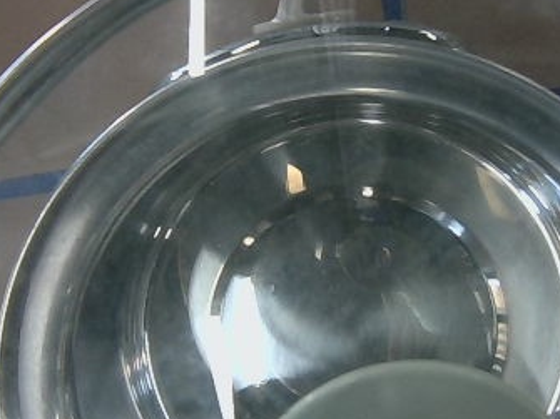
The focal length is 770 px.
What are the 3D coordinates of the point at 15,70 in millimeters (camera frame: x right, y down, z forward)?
(-57, -30, 177)

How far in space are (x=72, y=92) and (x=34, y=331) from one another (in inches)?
2.82

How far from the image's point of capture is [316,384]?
28.1 centimetres

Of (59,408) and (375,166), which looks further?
(375,166)

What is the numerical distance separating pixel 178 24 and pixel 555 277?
0.156m

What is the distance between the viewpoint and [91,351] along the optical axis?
242mm

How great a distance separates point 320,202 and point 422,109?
51mm

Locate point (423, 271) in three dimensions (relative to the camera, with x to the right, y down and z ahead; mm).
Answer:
(51, 22, 269)

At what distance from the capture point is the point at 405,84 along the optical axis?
0.230 meters

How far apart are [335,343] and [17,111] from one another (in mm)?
141

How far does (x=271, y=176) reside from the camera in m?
0.259

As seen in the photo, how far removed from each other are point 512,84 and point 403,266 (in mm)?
77

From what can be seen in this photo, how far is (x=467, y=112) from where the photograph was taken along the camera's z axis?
237 millimetres

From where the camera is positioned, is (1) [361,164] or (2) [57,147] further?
(1) [361,164]

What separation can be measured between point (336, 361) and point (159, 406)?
0.063 metres

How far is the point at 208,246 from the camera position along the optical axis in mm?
265

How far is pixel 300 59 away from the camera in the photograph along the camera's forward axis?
0.697ft

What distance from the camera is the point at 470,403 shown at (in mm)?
150

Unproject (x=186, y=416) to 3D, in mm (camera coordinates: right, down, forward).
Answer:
(-32, 71, 266)

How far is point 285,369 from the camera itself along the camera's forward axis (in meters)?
0.279

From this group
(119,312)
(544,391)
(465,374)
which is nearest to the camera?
(465,374)

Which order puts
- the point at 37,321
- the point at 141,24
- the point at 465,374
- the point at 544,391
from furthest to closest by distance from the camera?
the point at 544,391 > the point at 37,321 > the point at 141,24 > the point at 465,374

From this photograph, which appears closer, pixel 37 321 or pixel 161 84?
pixel 161 84
